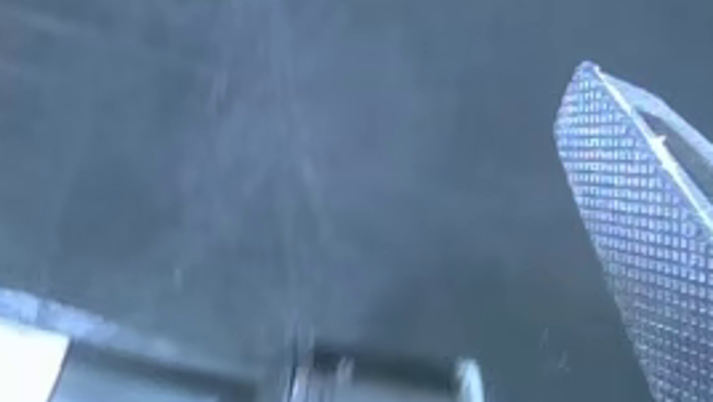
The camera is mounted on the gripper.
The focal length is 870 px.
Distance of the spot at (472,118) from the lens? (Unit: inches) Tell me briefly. Maybe 14.9 in.
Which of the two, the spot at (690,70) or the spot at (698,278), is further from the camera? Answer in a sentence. The spot at (690,70) is the farther one.
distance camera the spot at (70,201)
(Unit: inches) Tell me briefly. Looks like 15.1 in.
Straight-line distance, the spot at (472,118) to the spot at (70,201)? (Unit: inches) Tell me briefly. Around 7.2 in, point to point.
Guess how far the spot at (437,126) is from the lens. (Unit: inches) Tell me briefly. Somewhere near 14.9 in.
